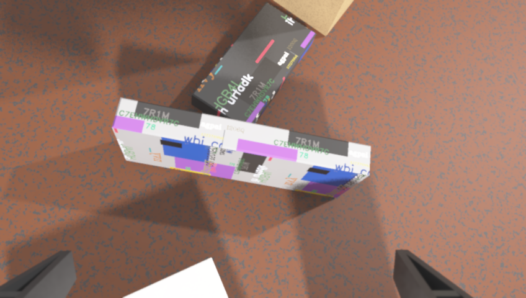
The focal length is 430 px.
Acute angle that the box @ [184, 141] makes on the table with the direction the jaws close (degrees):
8 degrees
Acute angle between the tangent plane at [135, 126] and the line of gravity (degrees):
89 degrees
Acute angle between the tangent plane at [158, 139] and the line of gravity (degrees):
1 degree
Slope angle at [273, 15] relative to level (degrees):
0 degrees
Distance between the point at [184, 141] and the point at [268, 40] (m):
0.097 m
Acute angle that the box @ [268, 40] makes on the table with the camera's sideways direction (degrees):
58 degrees
